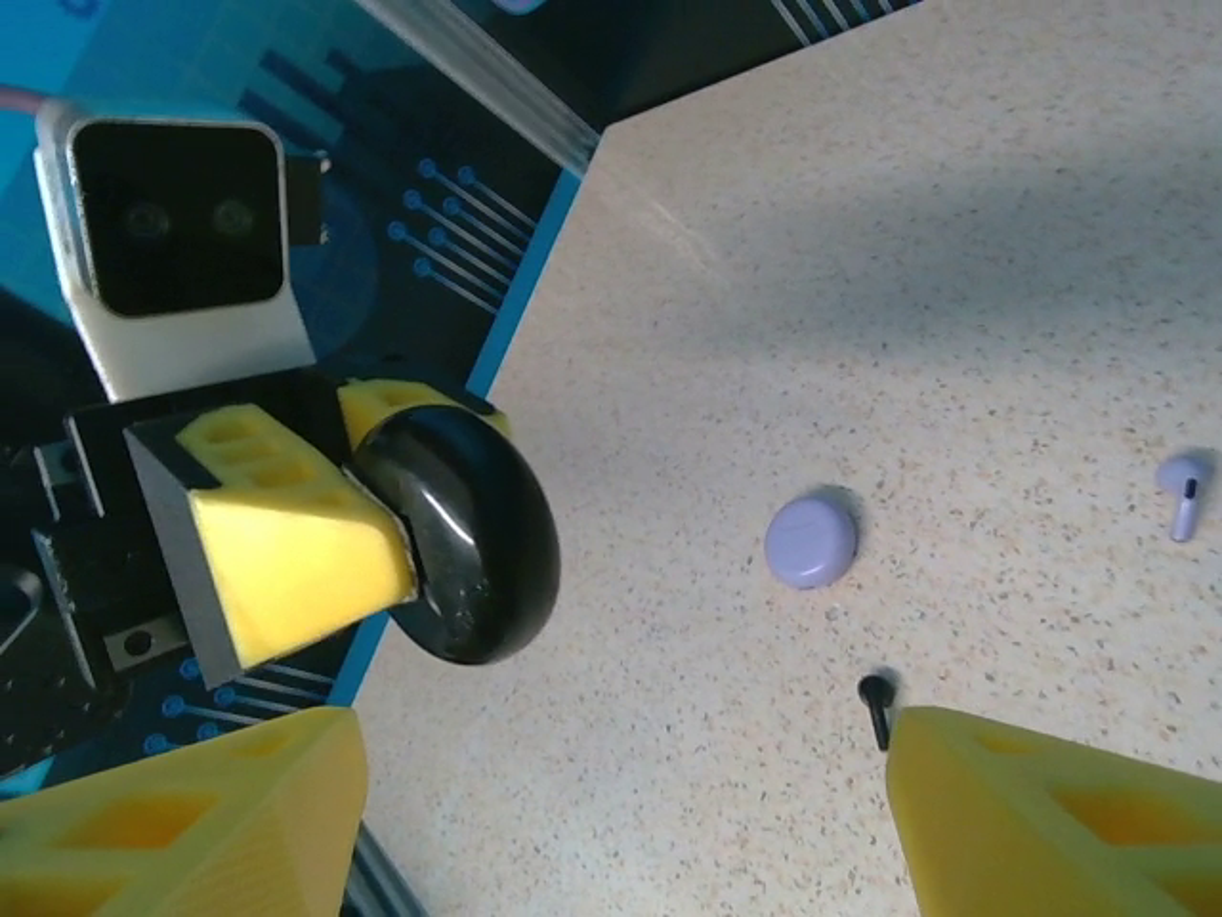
Carrying the closed lavender case located at (812, 539) to the lavender earbud means a horizontal move to the right in the frame.
Moving the lavender earbud over to the black case located at (468, 535) requires a horizontal shift in the frame to the left.
Pushing the black case located at (468, 535) to the closed lavender case located at (812, 539) moves it, in depth from the camera, farther
the depth move for the black case located at (468, 535) to reach the lavender earbud, relative to the camera, is farther
